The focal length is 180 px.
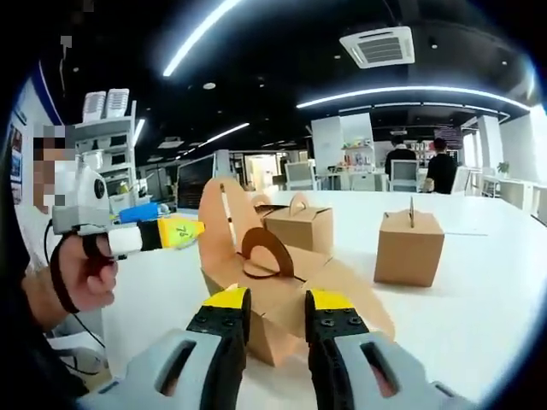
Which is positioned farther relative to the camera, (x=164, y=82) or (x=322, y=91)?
(x=322, y=91)

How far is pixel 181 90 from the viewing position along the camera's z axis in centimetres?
244.2

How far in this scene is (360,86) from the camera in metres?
2.744

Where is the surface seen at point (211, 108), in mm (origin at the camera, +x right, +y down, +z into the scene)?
(-1486, -2210, 3433)

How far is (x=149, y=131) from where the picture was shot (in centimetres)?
356.6

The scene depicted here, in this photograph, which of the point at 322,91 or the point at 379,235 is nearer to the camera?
the point at 379,235

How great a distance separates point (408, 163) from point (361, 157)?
5.170 ft

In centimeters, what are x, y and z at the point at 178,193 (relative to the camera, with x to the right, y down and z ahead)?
(-52.4, -6.7, 84.8)

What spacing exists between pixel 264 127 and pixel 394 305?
5.376 metres

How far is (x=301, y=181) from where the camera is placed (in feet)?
9.361

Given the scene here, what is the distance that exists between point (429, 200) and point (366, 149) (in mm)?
3313

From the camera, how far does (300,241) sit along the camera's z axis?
300mm

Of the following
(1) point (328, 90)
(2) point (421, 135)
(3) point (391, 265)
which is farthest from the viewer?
(2) point (421, 135)

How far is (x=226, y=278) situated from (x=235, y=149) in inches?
207.68

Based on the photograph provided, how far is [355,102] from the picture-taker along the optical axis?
146.84 inches

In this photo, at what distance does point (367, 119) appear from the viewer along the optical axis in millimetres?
3353

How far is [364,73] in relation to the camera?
2253mm

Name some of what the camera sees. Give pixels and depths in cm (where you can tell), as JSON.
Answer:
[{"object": "white worktop", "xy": [479, 316]}, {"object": "paper box", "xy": [282, 295], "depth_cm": 11.7}]
